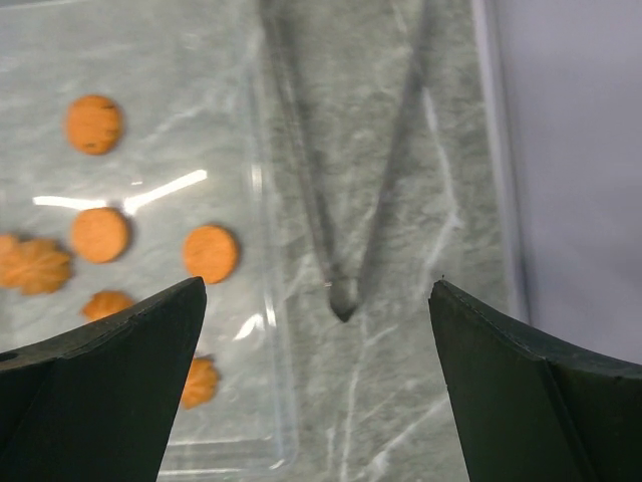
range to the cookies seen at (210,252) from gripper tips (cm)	16.1
